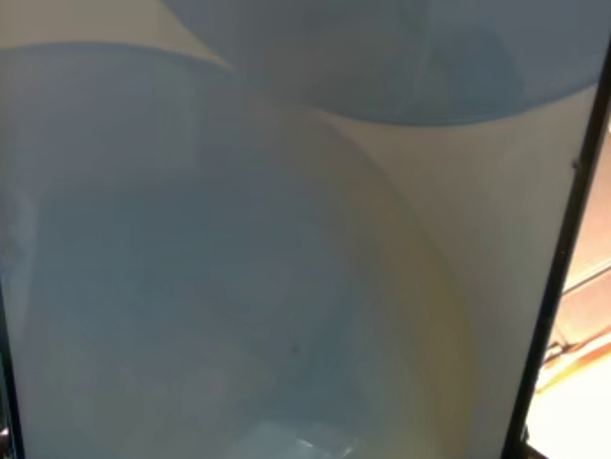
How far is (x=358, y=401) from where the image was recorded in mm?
82

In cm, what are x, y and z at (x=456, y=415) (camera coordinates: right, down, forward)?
(2.2, 2.7, 8.3)

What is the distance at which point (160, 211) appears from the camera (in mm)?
74

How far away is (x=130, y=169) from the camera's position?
0.237ft

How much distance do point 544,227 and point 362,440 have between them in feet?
0.128

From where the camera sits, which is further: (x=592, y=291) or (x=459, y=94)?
(x=592, y=291)

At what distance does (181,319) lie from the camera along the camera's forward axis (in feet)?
0.256

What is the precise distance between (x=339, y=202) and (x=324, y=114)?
0.011 metres

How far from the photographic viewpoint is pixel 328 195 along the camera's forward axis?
7.4cm

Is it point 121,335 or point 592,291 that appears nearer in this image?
point 121,335

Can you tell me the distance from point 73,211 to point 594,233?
1.041m

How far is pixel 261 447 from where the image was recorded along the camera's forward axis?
0.274 feet

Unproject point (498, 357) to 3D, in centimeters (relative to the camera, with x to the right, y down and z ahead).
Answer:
(2.7, 1.8, 8.0)

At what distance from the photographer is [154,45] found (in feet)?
0.222

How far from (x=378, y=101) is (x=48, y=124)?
4.1 cm

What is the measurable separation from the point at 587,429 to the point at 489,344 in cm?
117.1

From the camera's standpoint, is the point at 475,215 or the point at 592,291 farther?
the point at 592,291

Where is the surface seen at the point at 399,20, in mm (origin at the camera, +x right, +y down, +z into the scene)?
(10, -23, 67)

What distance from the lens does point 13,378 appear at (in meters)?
0.080

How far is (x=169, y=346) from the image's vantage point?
79mm
